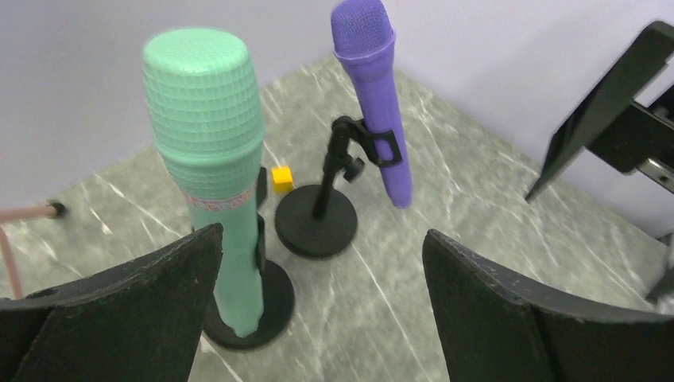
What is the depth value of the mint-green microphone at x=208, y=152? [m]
0.131 metres or so.
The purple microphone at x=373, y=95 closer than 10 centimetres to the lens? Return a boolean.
false
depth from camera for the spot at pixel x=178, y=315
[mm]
Roughly 108 millimetres.
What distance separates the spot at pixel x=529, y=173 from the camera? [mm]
It's 617 millimetres away.
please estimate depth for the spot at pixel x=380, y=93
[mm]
288 millimetres.
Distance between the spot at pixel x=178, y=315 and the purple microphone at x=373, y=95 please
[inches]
9.2 inches
